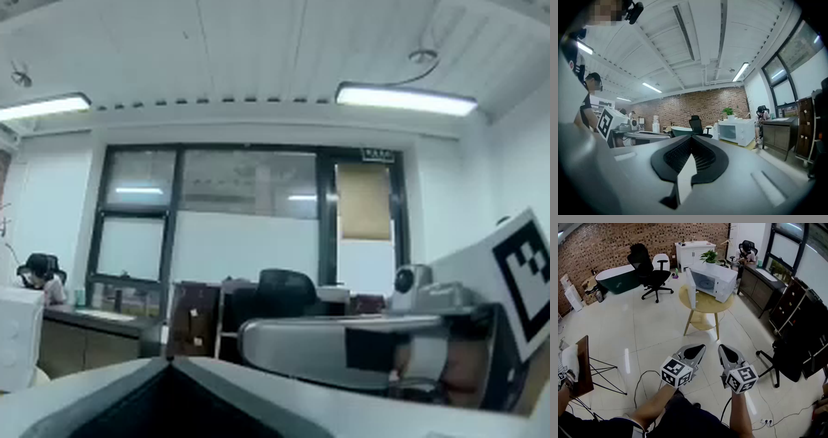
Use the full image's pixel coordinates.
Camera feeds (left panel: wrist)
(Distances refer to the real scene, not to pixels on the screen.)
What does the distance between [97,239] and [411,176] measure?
11.945 feet

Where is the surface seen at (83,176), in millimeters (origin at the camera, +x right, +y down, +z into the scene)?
(-2122, -520, 2651)

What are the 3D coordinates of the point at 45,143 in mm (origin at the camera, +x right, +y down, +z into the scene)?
(-2828, -1037, 2685)

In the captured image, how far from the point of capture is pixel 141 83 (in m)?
2.41

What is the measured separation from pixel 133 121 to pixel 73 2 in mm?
1556

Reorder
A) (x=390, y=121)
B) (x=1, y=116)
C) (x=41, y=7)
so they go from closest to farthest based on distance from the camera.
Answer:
(x=41, y=7) < (x=1, y=116) < (x=390, y=121)

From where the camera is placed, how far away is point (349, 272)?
3023mm

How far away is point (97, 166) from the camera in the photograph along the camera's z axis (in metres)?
2.82

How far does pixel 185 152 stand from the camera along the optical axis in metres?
3.16

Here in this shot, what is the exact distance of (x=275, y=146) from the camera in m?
3.28

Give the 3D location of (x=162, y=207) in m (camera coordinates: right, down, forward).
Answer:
(-1.245, -0.133, 2.945)

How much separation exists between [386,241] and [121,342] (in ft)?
9.13

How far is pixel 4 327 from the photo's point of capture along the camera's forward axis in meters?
0.43

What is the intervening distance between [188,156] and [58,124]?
171.1 centimetres

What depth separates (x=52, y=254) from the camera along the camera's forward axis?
239.4 centimetres

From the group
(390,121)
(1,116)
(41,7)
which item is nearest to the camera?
(41,7)

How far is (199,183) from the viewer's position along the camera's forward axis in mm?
3095

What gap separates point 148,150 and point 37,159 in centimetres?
148.3

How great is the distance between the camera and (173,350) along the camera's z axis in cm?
151.0

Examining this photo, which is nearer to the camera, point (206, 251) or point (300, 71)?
point (300, 71)

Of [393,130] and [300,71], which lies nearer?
[300,71]

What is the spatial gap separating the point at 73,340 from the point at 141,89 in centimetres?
245.3
